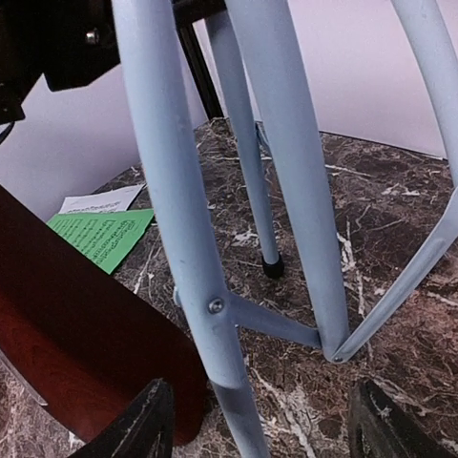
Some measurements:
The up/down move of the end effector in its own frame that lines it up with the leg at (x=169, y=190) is 6.4 centimetres up.
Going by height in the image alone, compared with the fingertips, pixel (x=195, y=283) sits higher.
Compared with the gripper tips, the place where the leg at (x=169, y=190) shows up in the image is higher.
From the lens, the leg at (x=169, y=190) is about 7.2 centimetres away.
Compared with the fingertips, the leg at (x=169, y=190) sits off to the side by 2.1 centimetres left.
